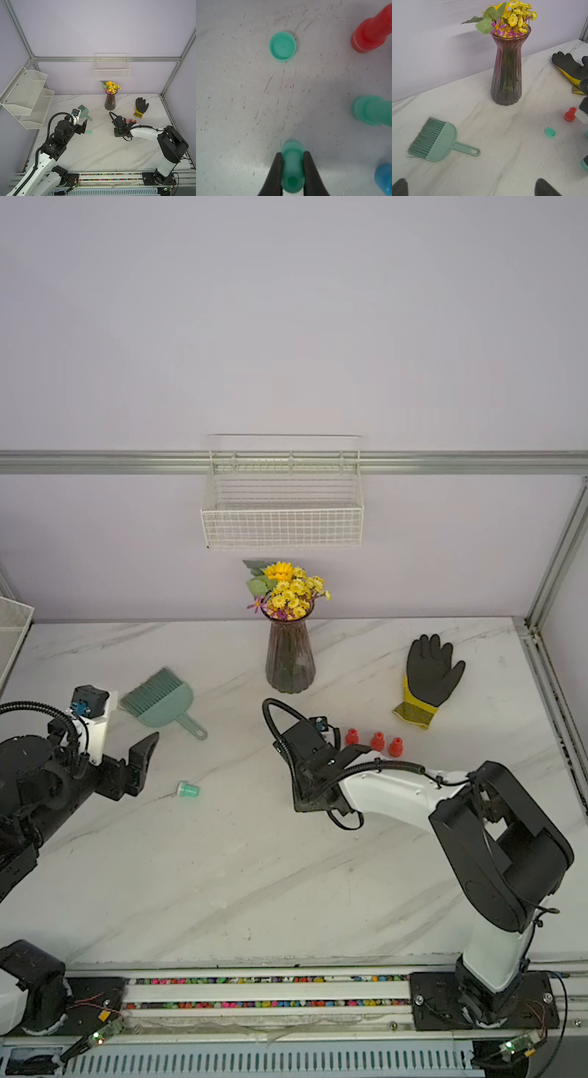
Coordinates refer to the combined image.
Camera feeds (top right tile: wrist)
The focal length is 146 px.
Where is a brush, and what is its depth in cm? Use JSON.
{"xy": [434, 139], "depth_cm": 41.9}
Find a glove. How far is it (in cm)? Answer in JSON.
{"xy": [576, 69], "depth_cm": 55.1}
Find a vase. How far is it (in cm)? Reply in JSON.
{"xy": [507, 66], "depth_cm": 40.3}
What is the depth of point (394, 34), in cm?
44.6
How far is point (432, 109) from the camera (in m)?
0.51
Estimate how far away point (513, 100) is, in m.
0.47
